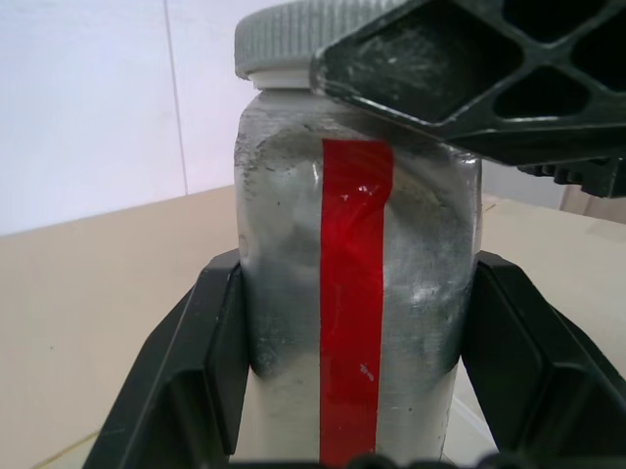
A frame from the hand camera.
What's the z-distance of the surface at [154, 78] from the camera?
The depth is 534mm.
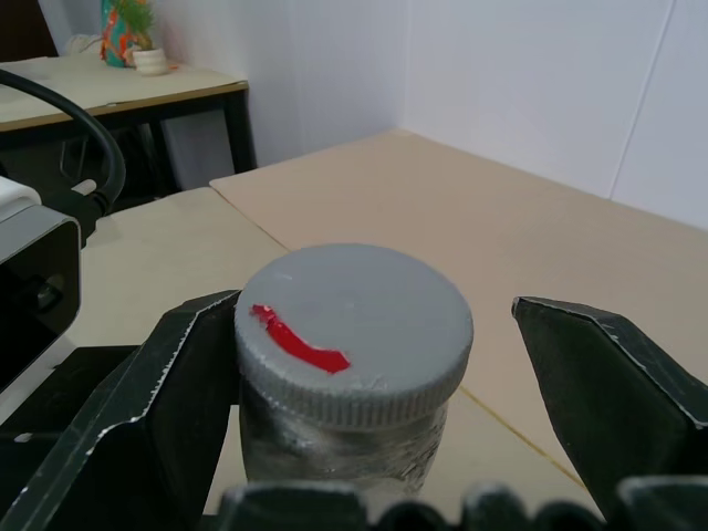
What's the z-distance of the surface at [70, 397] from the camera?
The depth is 114mm.
